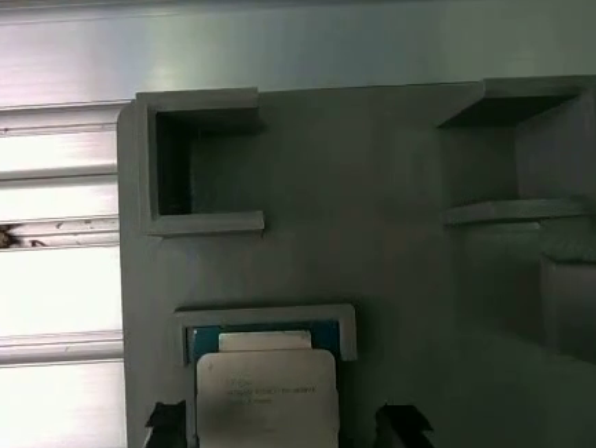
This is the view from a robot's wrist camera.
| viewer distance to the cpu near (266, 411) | 16.7 cm |
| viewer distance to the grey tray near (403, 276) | 18.6 cm |
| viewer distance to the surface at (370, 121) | 18.7 cm |
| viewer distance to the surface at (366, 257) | 18.5 cm |
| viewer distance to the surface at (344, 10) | 19.2 cm |
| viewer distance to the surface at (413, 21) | 19.4 cm |
